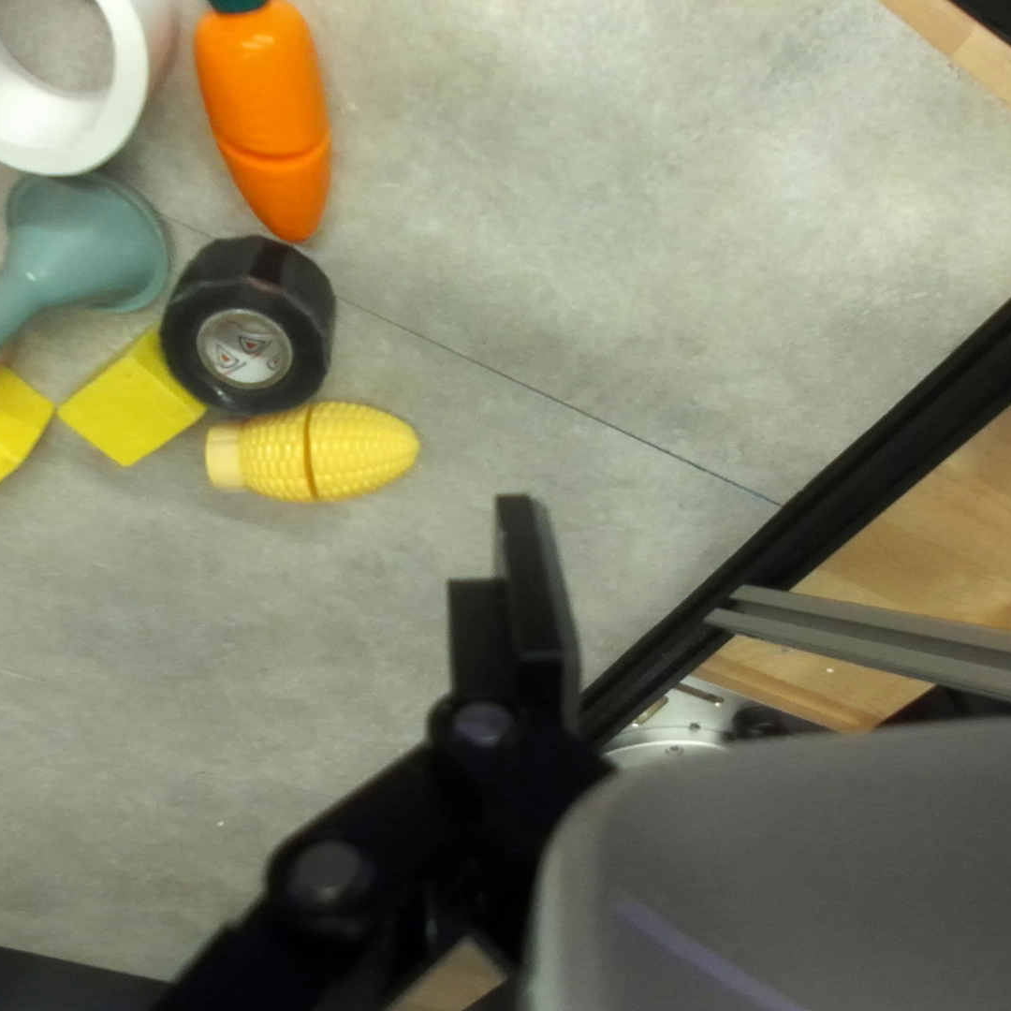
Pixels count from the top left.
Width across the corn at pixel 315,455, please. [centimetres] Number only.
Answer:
3.5
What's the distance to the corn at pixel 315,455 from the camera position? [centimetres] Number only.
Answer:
36.2
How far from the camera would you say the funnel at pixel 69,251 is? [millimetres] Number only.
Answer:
320
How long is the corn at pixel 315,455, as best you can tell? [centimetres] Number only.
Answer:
7.9
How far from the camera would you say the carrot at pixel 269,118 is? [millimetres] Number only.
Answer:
280
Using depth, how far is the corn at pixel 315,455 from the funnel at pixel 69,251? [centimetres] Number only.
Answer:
10.4
